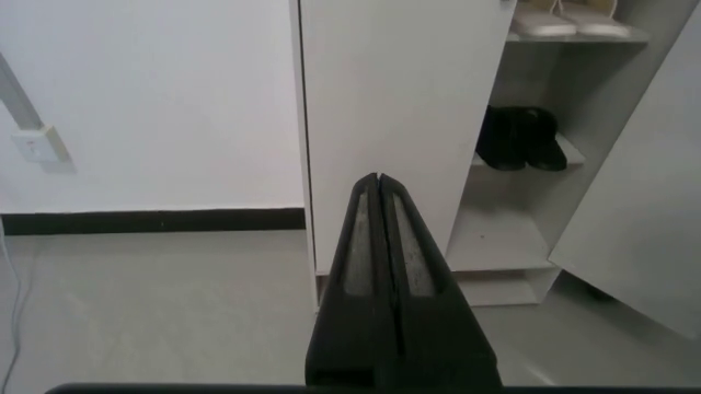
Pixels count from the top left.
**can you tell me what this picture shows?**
a dark gripper points toward a white cabinet with one door open, showing shoes on the shelves inside, next to a white wall and a grey floor.

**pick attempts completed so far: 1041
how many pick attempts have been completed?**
1041 pick attempts

**Compare the depth of the spot at (627, 146) and the spot at (168, 354); which is closer to the camera?**
the spot at (627, 146)

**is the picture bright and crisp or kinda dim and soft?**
kinda dim and soft

